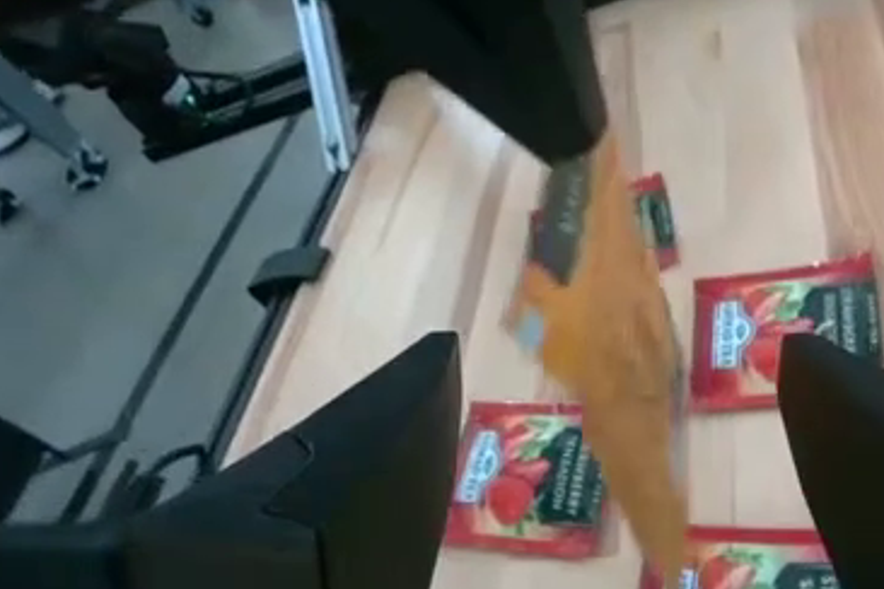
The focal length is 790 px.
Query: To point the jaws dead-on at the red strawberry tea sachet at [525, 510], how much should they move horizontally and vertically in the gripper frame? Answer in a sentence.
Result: The end effector points straight at the red strawberry tea sachet at [525, 510] after shifting 1.9 centimeters left and 16.0 centimeters down.
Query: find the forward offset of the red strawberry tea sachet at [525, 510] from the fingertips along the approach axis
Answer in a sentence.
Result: Looking down the gripper's axis, the fingertips are behind the red strawberry tea sachet at [525, 510] by 15.5 centimeters.
